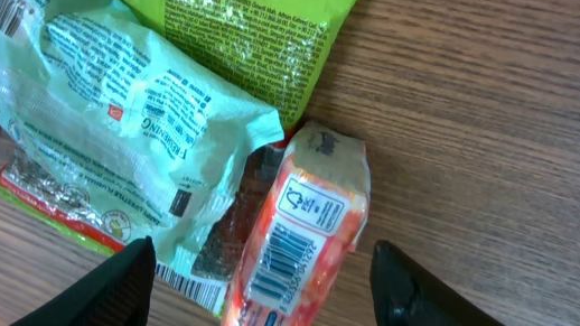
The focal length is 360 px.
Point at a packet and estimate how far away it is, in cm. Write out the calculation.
Position in the image: (308, 226)
Opposite edges: (258, 218), (344, 255)
Span in the image = √((344 − 258)² + (255 − 218)²) = 94 px
True span ≈ 2.7 cm
Depth = focal length × true span ÷ span in the image = 360 × 2.7 ÷ 94 = 10.3 cm
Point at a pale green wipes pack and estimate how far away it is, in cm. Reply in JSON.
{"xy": [137, 126], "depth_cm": 11.9}
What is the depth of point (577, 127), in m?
0.12
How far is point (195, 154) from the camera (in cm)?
11.4
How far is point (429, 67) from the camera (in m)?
0.13
